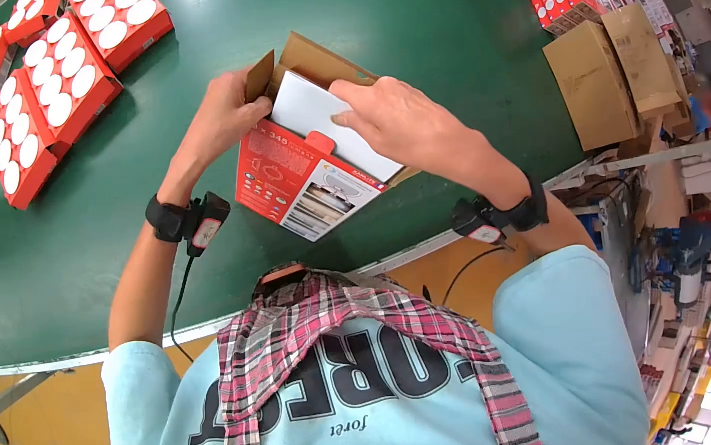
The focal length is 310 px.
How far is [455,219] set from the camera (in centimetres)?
29.7

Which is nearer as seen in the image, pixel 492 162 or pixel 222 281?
pixel 492 162

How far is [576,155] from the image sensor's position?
3.009 ft

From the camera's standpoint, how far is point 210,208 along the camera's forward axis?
11.68 inches

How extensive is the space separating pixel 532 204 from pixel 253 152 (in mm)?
333

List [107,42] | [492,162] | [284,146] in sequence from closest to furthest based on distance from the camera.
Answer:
[492,162]
[284,146]
[107,42]

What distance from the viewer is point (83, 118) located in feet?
1.427

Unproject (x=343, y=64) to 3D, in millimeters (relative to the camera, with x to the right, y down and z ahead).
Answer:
(-12, -163, 291)

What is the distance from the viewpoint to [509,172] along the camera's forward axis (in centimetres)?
24.0

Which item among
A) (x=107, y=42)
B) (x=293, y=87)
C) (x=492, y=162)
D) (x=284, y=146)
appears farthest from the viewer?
(x=107, y=42)

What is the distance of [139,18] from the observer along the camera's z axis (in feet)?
1.403

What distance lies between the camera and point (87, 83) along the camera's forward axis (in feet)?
1.285

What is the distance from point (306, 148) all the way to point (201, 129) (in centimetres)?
11.8

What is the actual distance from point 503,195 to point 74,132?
77.3cm

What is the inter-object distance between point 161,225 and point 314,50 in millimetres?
232

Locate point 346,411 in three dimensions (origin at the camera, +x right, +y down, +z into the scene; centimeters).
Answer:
(-0.5, 13.1, 18.4)

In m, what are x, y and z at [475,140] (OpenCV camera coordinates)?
(0.098, -0.066, 0.232)

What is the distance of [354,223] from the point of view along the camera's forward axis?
2.165ft

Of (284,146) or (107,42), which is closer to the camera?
(284,146)

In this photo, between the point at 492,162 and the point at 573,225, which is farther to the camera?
the point at 573,225

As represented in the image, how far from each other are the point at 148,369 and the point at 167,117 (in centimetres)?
54.6

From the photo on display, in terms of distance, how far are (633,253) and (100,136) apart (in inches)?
77.68

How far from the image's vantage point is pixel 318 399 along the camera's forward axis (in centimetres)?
19.1
